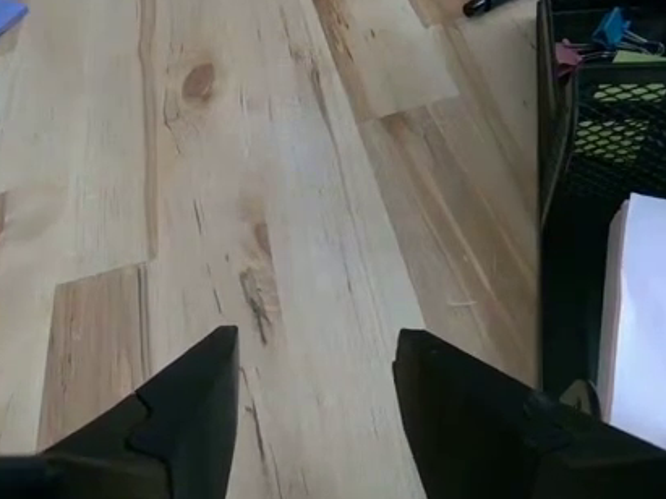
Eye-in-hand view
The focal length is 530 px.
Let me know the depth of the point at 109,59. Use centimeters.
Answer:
That's 28.4 cm.
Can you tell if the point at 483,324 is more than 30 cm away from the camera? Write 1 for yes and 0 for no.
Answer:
0
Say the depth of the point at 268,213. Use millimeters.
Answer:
Roughly 203 mm.
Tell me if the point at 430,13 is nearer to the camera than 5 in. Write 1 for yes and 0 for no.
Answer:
0
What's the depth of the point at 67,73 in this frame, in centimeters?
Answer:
About 28.4 cm from the camera.
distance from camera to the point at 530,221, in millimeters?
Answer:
Maybe 185 mm.
